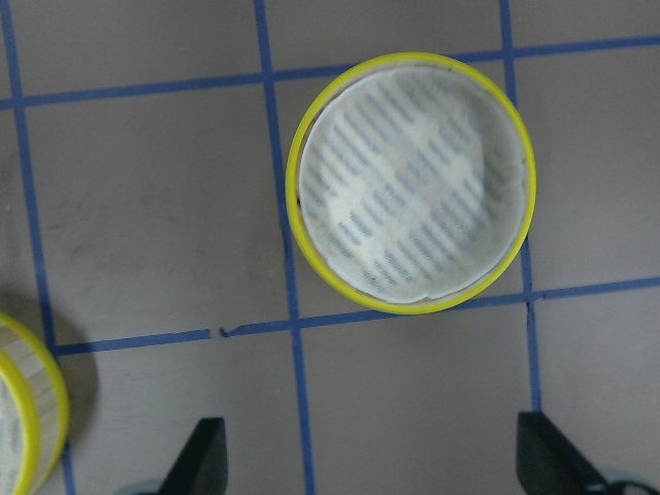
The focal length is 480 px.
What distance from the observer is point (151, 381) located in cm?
47.3

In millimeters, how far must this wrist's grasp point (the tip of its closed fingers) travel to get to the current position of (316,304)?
322

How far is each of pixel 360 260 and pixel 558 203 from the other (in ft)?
0.696

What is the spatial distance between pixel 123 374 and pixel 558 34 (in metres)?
0.548

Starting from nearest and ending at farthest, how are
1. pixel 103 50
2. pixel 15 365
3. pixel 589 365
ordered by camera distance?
1. pixel 15 365
2. pixel 103 50
3. pixel 589 365

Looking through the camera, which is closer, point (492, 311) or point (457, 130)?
point (457, 130)

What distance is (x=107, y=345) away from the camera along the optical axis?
1.539 feet

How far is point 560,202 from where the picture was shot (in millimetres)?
484

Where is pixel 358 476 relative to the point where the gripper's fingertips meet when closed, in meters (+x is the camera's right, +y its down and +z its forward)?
(0.012, 0.180, 0.331)

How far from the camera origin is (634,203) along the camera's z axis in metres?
0.485

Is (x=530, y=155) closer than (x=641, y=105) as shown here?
Yes

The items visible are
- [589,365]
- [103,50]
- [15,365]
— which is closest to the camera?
[15,365]

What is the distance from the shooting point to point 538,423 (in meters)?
0.134

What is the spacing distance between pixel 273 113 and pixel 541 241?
299 mm

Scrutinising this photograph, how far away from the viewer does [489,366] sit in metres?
0.489

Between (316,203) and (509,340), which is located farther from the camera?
(509,340)

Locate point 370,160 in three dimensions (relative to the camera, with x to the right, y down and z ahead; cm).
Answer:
(3.3, -8.0, 45.2)

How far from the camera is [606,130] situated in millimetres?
479

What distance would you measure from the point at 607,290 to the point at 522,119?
0.646 feet

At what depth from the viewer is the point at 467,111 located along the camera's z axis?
17.49 inches

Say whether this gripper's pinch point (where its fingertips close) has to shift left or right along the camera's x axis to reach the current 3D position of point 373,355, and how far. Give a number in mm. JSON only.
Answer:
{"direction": "right", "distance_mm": 27}

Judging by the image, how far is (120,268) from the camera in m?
0.465

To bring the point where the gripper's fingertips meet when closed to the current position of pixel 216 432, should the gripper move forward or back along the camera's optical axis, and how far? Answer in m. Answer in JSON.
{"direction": "back", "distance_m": 0.026}

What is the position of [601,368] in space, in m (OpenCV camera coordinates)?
(0.276, 0.129, 0.494)

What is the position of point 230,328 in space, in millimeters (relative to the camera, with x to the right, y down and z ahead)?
(-105, 84, 475)

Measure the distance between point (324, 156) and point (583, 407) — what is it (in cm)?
37.3

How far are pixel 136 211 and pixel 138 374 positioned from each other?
0.530ft
